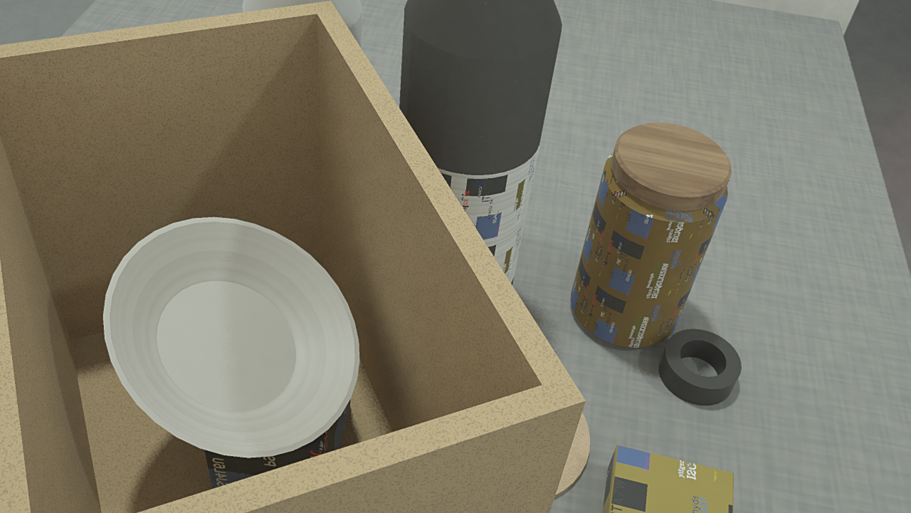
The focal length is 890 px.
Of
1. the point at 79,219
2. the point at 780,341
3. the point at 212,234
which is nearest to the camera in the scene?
the point at 212,234

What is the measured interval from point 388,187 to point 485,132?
0.243 feet

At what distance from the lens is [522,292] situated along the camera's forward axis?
667mm

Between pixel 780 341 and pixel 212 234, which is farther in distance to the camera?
pixel 780 341

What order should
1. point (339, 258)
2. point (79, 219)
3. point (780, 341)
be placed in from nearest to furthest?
point (79, 219) < point (339, 258) < point (780, 341)

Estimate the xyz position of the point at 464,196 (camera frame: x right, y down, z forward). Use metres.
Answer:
(0.005, -0.036, 0.527)

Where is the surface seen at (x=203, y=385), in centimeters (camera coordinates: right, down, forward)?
(-13.2, 6.8, 46.4)

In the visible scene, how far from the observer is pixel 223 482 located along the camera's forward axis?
503 mm

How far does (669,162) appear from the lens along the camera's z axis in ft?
1.82

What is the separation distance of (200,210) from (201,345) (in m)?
0.12

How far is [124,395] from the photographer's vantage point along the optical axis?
0.57 meters

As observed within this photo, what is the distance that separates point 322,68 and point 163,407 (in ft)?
0.70

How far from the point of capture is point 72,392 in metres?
0.52

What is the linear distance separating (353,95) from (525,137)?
0.10m

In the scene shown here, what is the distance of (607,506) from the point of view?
0.52 m

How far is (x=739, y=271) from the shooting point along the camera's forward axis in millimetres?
704

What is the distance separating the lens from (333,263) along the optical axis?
61.4 centimetres

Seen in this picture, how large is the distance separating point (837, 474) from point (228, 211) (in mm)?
430

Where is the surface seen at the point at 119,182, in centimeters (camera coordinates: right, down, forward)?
(-19.9, -4.4, 52.6)

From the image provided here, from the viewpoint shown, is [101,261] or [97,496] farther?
[101,261]

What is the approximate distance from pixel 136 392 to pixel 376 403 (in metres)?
0.19

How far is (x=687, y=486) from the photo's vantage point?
0.53 meters
